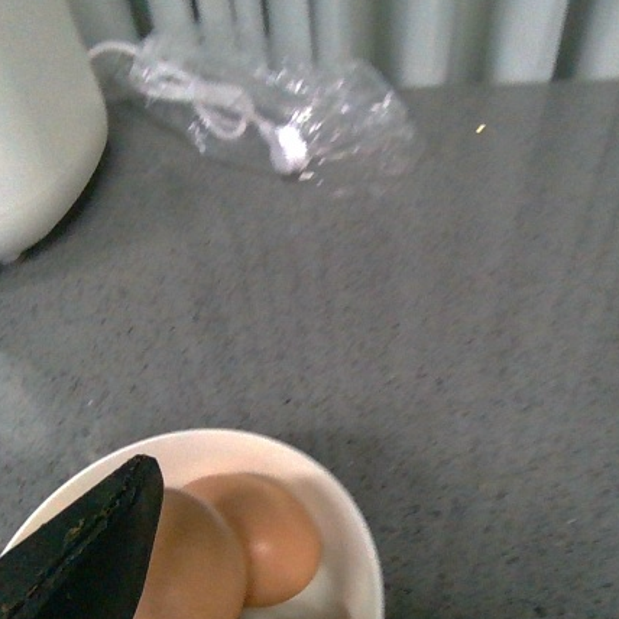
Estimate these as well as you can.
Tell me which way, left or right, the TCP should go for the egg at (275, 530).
left
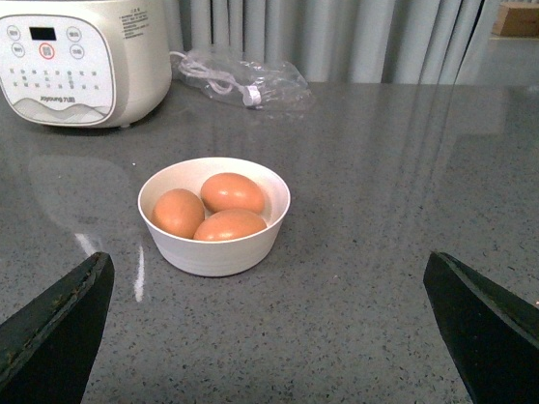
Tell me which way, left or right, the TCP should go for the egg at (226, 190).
left
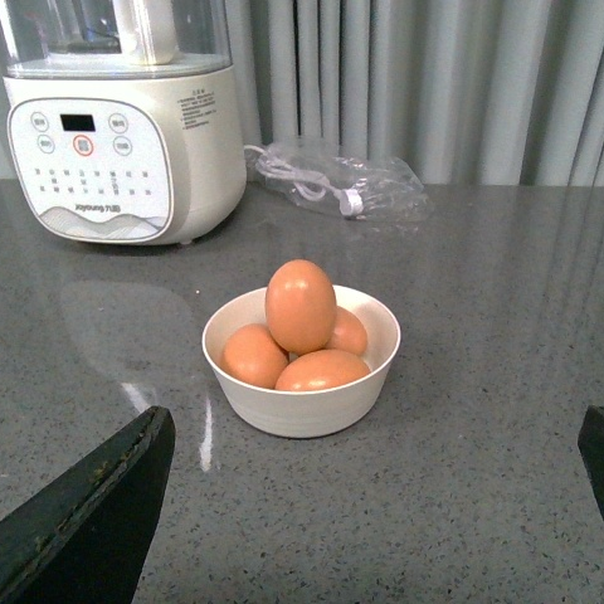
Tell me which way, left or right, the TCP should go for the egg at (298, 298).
left
